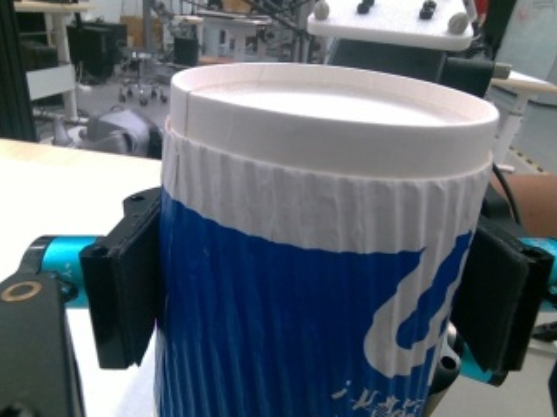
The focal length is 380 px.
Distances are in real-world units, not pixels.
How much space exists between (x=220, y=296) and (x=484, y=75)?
0.125 m

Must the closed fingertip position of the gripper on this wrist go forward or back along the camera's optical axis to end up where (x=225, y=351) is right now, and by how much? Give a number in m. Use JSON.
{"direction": "back", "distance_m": 0.044}

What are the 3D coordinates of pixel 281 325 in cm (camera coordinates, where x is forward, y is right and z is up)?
(6.5, 0.0, -2.0)

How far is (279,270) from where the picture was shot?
0.203 feet

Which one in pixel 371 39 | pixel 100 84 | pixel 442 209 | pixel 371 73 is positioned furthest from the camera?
pixel 100 84

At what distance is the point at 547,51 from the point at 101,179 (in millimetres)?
5250

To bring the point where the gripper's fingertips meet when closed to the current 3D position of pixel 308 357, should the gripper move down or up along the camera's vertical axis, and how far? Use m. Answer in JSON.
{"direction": "down", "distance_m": 0.019}

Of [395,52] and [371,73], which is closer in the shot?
[371,73]

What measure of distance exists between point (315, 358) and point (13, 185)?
1.566 feet

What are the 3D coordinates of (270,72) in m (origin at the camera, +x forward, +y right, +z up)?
(0.110, -0.002, 0.040)

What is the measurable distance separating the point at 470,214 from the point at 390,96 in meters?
0.050

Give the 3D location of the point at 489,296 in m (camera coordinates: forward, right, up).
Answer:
(0.082, 0.045, -0.019)

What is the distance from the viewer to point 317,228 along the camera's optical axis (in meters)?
0.059

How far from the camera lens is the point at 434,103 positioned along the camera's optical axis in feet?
0.316

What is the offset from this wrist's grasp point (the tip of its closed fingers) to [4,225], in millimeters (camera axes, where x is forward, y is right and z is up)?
(235, -268, -9)

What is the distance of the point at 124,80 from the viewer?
148.45 inches

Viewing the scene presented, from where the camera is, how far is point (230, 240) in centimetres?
6.3

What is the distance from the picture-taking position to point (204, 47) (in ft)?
15.752

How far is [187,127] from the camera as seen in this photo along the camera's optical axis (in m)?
0.065

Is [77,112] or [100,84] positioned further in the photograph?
[100,84]

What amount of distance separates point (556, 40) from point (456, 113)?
5370 mm

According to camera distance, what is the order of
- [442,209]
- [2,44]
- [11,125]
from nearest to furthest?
[442,209] < [2,44] < [11,125]

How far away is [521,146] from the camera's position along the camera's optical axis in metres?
3.218

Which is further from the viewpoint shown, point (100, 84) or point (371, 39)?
point (100, 84)

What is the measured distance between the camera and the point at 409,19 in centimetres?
12.8

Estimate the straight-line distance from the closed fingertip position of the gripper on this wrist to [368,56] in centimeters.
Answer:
7.5

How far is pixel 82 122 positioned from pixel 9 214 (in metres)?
2.330
